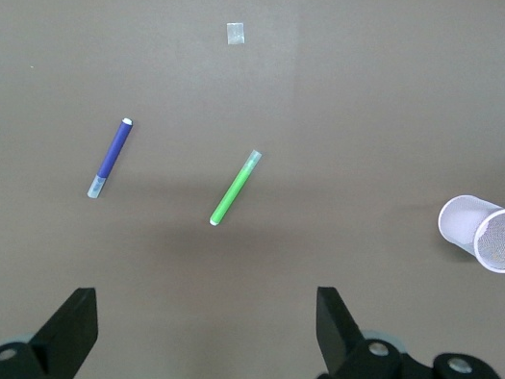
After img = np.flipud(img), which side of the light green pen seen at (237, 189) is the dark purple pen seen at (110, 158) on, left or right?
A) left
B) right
A

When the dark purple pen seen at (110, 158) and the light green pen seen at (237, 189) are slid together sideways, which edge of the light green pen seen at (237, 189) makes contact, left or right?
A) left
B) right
A

